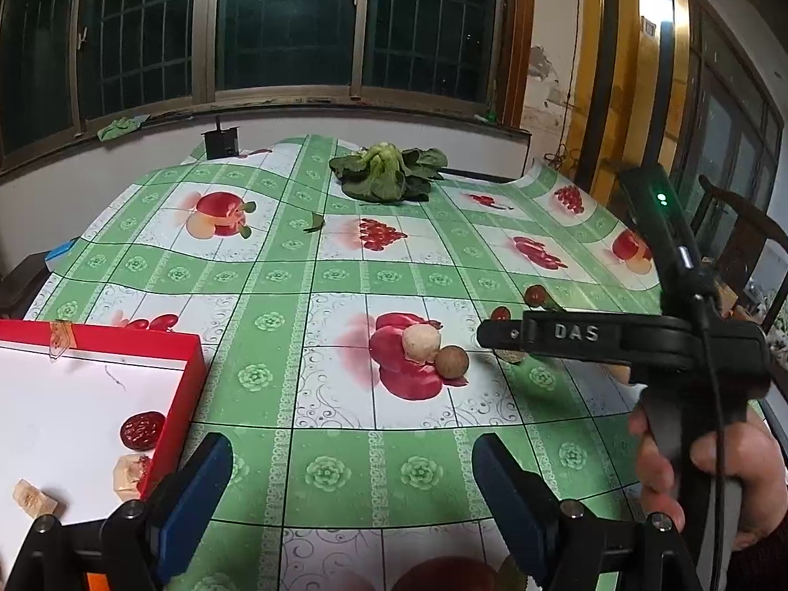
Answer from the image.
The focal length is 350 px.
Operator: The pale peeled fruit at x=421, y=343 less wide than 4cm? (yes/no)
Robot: Yes.
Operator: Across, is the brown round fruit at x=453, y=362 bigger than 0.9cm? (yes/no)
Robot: Yes.
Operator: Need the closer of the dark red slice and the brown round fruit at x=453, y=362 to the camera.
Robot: the dark red slice
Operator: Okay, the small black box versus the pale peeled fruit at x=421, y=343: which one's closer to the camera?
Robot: Should be the pale peeled fruit.
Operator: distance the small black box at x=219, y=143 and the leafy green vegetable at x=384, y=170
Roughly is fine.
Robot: It's about 27cm.
